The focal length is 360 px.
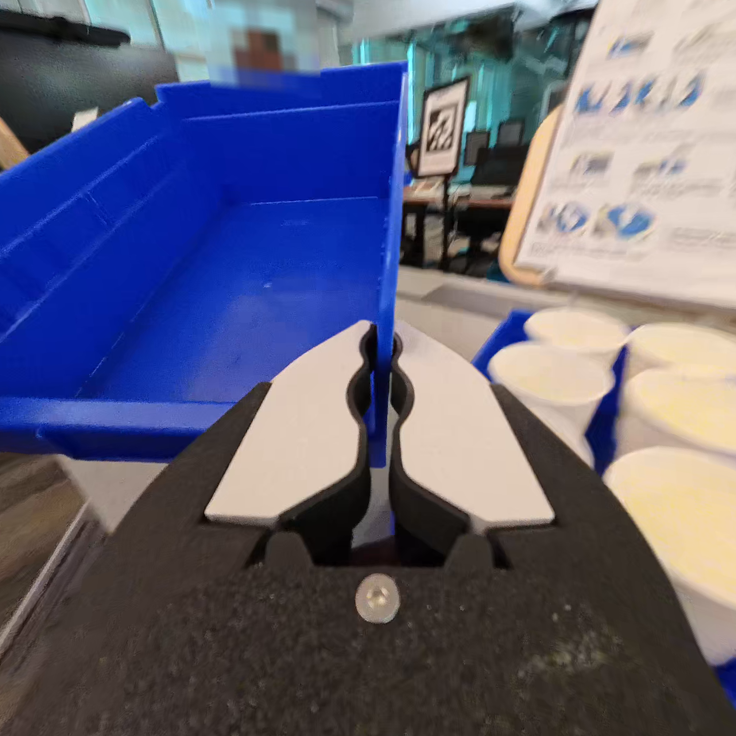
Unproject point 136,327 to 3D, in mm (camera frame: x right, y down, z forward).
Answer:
(-160, -30, 257)

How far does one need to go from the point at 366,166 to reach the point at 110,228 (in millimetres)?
206

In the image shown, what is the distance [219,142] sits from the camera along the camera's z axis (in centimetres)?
31.3

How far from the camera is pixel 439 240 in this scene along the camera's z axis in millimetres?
4089

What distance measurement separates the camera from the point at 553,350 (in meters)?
0.309

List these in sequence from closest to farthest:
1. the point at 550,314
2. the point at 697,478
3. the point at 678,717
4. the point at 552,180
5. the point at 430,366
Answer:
the point at 678,717 < the point at 430,366 < the point at 697,478 < the point at 550,314 < the point at 552,180

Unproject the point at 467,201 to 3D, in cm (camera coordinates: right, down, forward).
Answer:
(68.6, -114.2, 232.2)

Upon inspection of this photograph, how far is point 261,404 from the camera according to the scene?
0.292 feet

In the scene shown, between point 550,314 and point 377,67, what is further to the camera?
point 550,314

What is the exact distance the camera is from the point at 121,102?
9.944 ft

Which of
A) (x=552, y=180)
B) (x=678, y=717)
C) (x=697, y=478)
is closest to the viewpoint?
(x=678, y=717)

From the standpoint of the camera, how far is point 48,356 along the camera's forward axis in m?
0.208

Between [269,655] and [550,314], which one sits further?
[550,314]

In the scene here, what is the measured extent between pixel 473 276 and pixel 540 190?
8.210 feet

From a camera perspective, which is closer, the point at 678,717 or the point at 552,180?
the point at 678,717

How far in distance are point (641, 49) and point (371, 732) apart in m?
0.630

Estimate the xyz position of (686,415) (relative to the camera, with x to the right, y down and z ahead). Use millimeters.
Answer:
(213, 30, 229)

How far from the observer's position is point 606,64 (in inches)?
15.93

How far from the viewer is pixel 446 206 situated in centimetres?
140.6

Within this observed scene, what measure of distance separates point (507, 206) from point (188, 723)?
2570mm

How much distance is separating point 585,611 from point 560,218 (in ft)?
1.602

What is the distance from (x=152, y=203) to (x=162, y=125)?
71 millimetres

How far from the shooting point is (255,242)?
305 mm
